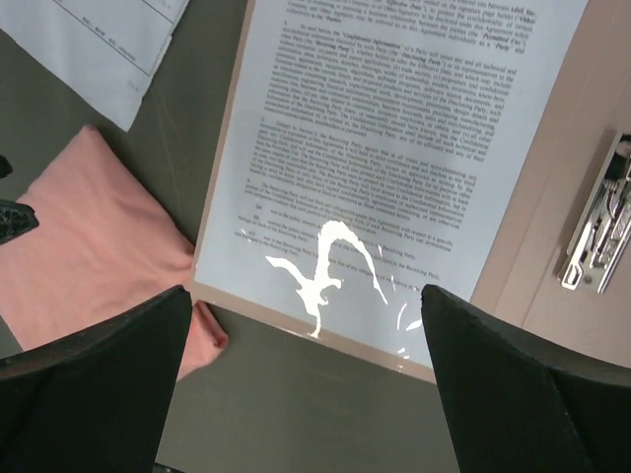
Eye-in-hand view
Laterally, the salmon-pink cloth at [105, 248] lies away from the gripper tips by 7.3 in to the left.
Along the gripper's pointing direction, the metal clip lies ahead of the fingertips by 3.0 in.
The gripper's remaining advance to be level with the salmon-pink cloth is 5.4 in.
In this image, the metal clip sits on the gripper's right.
